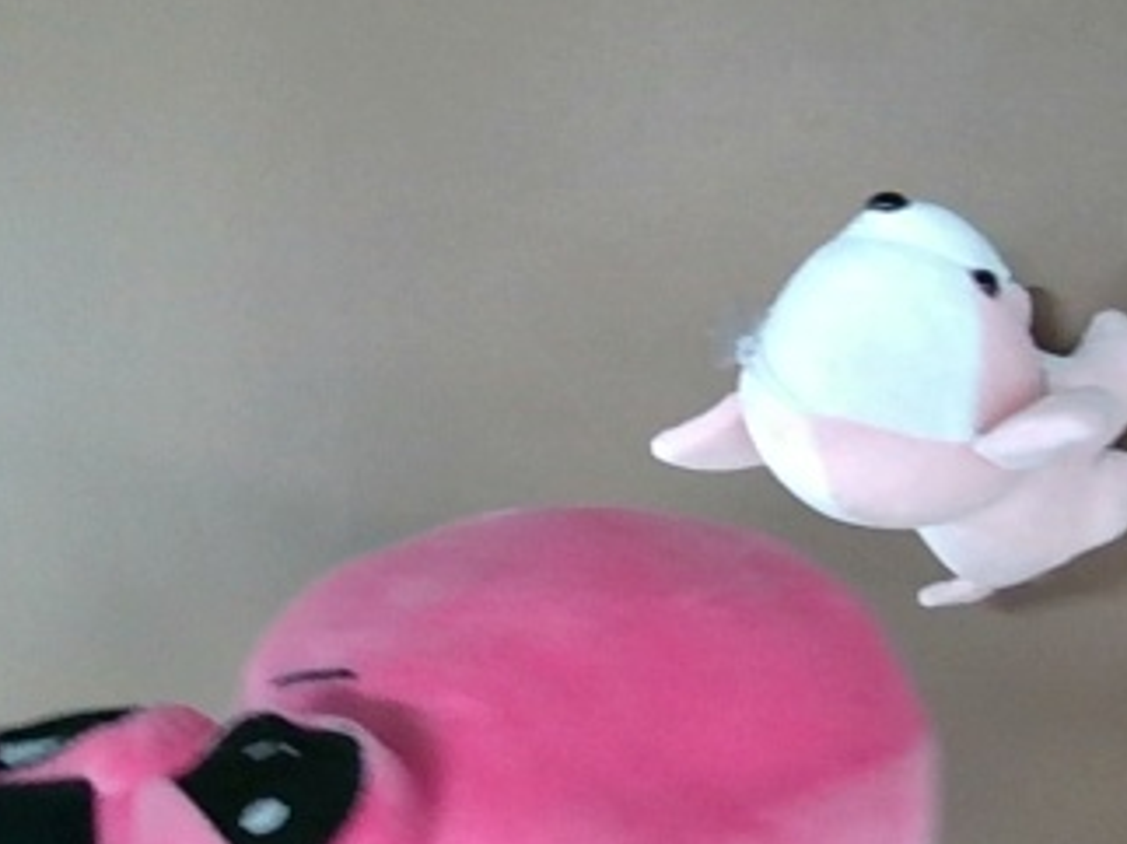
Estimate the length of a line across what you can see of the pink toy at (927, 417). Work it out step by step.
True size ~ 9.9 cm
Opposite edges: (869, 525), (1008, 270)
Size in the image = sqrt((1008 - 869)**2 + (525 - 270)**2) = 290 px
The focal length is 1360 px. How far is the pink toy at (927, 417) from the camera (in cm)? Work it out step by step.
Distance from the camera = focal length * true size / size in the image = 1360 * 9.9 / 290 = 46.4 cm
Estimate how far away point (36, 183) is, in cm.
109.0
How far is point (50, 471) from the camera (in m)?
1.168
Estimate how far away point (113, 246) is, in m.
1.029
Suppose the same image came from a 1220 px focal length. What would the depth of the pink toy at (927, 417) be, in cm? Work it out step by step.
Distance from the camera = focal length * true size / size in the image = 1220 * 9.9 / 290 = 41.6 cm
